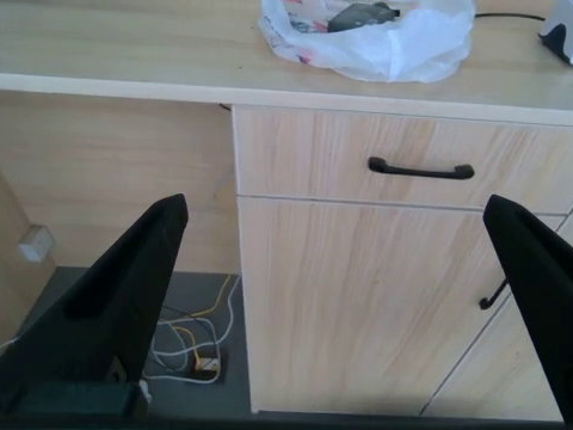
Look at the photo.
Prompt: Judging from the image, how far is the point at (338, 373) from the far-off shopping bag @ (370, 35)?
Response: The distance is about 71.3 centimeters.

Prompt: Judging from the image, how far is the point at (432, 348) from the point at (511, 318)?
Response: The distance is about 16.3 centimeters.

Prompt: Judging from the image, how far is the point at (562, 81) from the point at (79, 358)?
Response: The distance is about 58.9 centimeters.

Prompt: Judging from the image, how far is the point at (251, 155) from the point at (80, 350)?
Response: The distance is about 41.8 centimeters.

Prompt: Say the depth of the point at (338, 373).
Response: I'd say 86.6 centimeters.

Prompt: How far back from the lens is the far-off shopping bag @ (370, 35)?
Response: Roughly 38.4 centimeters.

